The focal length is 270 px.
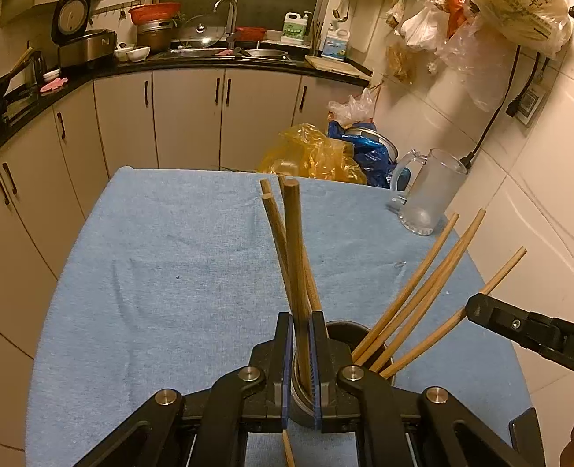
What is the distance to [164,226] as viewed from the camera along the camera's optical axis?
14.79 inches

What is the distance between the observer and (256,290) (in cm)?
32.8

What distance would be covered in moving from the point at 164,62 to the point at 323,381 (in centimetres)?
139.7

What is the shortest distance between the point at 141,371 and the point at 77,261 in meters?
0.193

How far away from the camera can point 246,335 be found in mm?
283

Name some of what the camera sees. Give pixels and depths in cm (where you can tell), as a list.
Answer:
- blue cloth (170, 264): 33.1 cm
- dark round holder (347, 334): 21.0 cm
- frosted glass mug (430, 194)

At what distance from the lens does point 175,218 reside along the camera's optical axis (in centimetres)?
39.1

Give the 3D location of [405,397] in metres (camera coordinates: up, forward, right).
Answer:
(-0.049, 0.065, 0.036)

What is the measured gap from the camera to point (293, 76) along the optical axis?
1135 millimetres

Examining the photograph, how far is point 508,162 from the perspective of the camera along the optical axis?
45.8 centimetres

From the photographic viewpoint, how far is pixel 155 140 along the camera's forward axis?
128.4 centimetres

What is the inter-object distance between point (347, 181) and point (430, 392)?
0.781 metres

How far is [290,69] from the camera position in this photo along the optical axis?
1.110 meters

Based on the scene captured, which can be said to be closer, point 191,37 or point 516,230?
point 516,230

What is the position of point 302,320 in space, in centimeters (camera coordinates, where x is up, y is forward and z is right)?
(-3.8, 11.5, 0.7)

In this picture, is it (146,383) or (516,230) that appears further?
(516,230)

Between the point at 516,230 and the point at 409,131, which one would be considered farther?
the point at 409,131

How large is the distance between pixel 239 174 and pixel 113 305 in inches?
12.62
